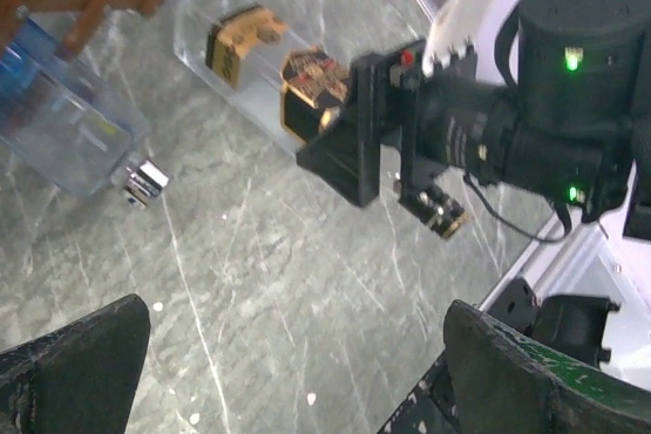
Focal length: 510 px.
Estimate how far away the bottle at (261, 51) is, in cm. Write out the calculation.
True span: about 7.6 cm
Edge pixels: (223, 97), (285, 23)
Span in the image = sqrt((285 - 223)^2 + (97 - 23)^2) = 97 px
Distance = focal length * true span / span in the image = 510 * 7.6 / 97 = 40.0 cm
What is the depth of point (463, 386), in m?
0.126
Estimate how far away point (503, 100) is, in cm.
28.8
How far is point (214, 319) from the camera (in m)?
0.430
